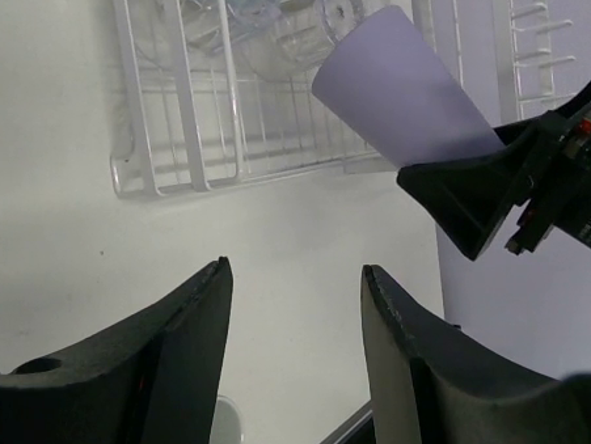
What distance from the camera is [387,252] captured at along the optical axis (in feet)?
2.430

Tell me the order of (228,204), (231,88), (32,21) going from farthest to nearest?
(228,204) → (32,21) → (231,88)

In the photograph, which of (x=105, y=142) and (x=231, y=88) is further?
(x=105, y=142)

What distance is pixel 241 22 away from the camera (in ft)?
1.138

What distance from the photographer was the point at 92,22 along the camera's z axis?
0.397 metres

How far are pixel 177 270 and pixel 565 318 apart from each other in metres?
0.652

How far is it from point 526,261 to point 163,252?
623 mm

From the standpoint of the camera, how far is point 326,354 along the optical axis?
621 millimetres

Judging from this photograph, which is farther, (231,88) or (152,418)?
(231,88)

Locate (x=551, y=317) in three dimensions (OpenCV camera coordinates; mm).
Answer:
(418, 156, 821)

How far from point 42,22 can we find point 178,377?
0.358 m

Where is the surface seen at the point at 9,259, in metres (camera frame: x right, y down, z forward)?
(-0.191, 0.025, 0.349)

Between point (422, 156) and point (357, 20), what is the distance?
0.558 feet

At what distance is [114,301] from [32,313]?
0.063 metres

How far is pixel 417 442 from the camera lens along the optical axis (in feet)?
0.229

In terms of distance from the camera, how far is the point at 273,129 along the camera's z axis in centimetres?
55.6

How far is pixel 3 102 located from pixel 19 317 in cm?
14.5

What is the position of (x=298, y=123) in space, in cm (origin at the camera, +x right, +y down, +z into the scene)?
(0.3, -11.3, 58.8)

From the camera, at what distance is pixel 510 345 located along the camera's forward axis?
2.870 ft

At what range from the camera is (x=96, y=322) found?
1.300ft

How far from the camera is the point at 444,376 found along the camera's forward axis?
6.9 centimetres

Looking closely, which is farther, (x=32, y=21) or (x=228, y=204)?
(x=228, y=204)

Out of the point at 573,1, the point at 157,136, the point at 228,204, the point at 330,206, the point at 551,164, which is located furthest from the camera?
the point at 573,1
